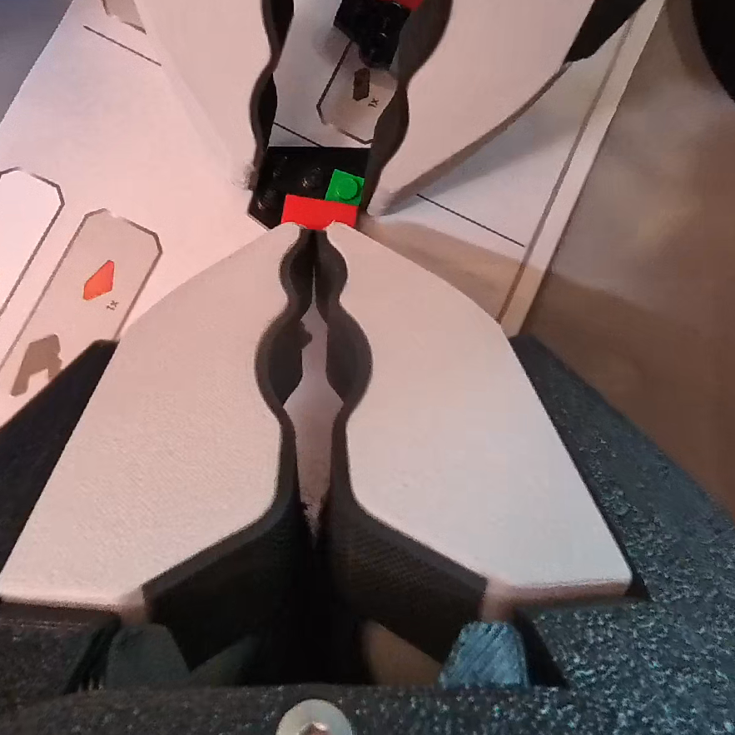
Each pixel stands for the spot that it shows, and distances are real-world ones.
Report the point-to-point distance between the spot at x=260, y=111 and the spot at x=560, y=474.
8.3 centimeters

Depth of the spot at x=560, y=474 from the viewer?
8.0 centimeters

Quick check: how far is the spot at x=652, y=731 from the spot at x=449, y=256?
11.4 centimeters

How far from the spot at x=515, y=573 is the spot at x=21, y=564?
4.9 centimeters

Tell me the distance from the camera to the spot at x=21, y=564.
6.8 centimeters

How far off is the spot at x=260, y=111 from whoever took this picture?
11.9 centimeters

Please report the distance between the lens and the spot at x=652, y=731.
5.6 centimeters

